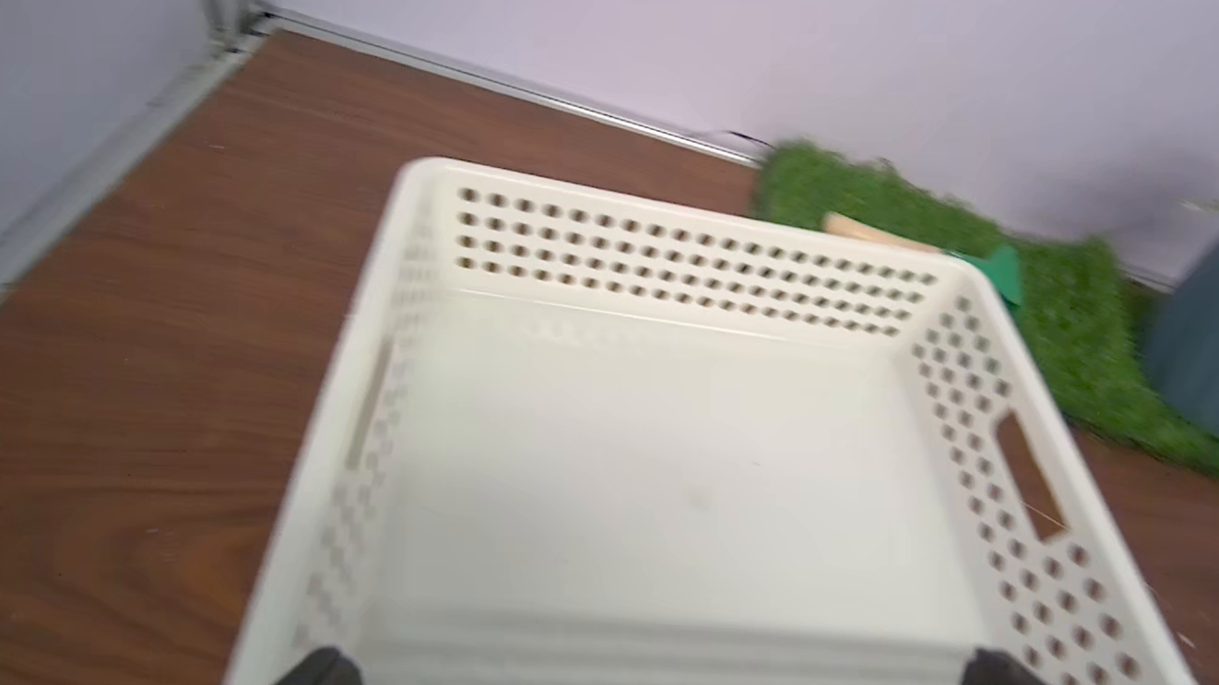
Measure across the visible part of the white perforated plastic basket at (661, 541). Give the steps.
True size ~ 34.4 cm
Opposite edges: (302, 453), (1160, 618)
Size in pixels = sqrt((1160 - 302)**2 + (618 - 453)**2) = 874 px
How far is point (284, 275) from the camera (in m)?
0.35
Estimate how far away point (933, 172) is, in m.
0.58
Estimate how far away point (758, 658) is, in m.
0.29
